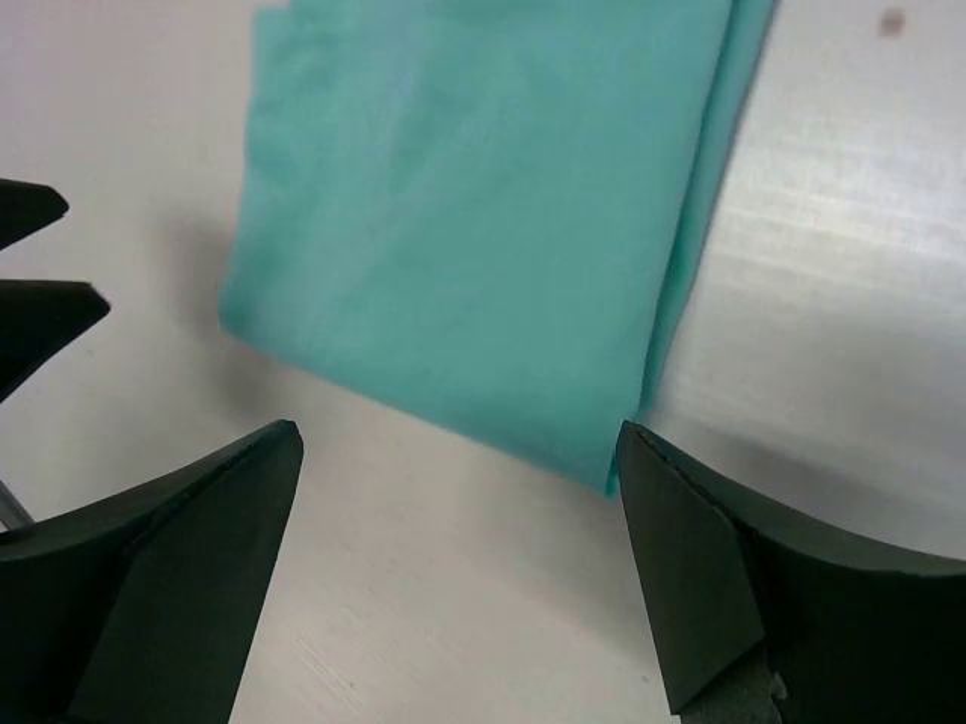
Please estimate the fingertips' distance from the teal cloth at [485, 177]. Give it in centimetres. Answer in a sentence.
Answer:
The Euclidean distance from the gripper fingertips to the teal cloth is 13.3 cm.
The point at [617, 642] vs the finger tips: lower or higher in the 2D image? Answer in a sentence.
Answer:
In the 2D image, the point at [617, 642] appears lower than the finger tips.
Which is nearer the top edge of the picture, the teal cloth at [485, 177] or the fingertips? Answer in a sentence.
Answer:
The teal cloth at [485, 177] is closer to the top edge than the fingertips.
